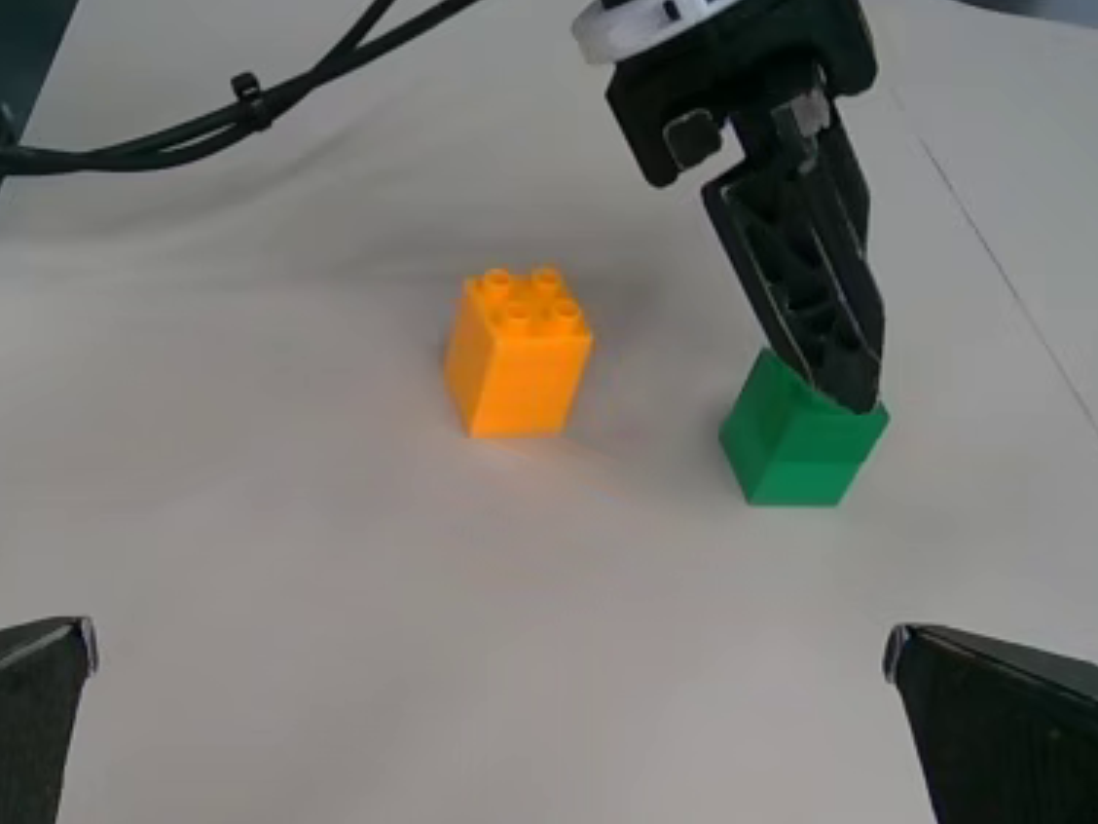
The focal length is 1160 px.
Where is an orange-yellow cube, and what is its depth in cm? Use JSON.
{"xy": [518, 355], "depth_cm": 32.7}
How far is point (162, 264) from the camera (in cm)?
38.0
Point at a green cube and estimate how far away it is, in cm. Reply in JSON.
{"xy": [801, 436], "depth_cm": 33.2}
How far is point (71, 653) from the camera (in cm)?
9.6
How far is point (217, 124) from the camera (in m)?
0.35
